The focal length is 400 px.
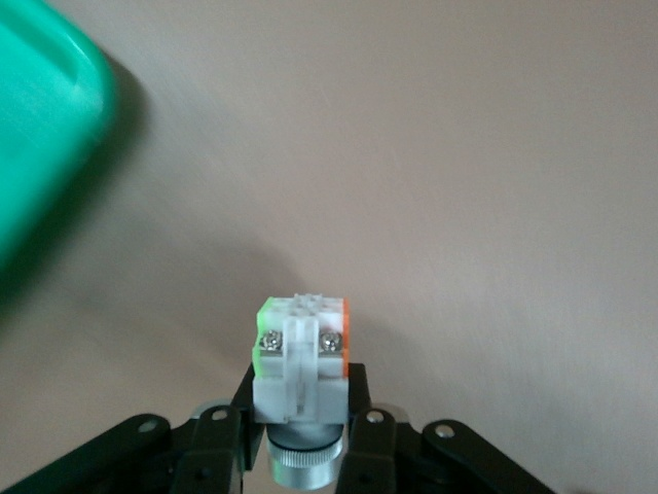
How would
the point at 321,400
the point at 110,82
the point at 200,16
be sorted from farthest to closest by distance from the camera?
the point at 200,16 → the point at 110,82 → the point at 321,400

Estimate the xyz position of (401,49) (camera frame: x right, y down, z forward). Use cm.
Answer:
(3.5, -10.3, 20.2)

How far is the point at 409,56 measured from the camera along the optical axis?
20.2 centimetres

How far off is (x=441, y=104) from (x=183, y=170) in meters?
0.136

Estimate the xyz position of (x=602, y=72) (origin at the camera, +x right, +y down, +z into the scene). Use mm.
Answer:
(140, -93, 205)

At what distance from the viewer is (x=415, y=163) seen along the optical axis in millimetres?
205

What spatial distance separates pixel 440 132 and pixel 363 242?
69 millimetres

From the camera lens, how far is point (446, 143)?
20.5cm

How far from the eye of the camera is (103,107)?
17.5 cm

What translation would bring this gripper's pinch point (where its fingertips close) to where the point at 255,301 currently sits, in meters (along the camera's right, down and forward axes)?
(-0.030, -0.036, 0.043)

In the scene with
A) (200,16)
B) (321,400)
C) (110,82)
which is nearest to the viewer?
(321,400)

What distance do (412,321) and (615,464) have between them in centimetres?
13.8

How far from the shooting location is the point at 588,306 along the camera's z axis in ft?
0.692

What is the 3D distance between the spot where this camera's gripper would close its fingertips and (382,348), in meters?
0.060

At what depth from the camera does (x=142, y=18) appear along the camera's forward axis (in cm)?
19.9

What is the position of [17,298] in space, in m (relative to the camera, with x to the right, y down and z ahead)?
(-0.163, 0.025, 0.204)

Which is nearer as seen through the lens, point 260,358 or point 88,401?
point 260,358

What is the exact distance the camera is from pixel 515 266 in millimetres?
209

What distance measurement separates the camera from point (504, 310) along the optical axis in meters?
0.210

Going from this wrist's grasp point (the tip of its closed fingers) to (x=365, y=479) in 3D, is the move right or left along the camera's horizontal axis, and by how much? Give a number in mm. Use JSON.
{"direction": "right", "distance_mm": 17}

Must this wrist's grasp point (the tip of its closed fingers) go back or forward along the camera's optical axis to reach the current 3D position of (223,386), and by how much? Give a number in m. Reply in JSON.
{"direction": "forward", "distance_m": 0.045}

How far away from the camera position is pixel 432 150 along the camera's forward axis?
205 millimetres

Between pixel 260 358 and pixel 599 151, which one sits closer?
pixel 260 358

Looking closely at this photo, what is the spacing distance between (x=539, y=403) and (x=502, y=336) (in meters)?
0.043

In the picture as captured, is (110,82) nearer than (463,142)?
Yes

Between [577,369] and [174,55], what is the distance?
267mm

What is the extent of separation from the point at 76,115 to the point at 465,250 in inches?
7.62
